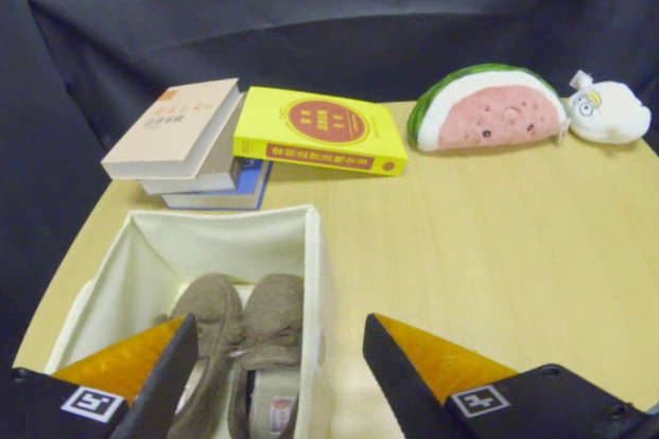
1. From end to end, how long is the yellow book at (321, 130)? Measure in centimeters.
26.8 cm
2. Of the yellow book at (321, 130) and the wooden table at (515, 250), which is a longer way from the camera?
the yellow book
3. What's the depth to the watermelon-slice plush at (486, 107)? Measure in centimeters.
47.3 cm
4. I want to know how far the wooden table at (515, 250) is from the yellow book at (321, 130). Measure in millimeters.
352 mm
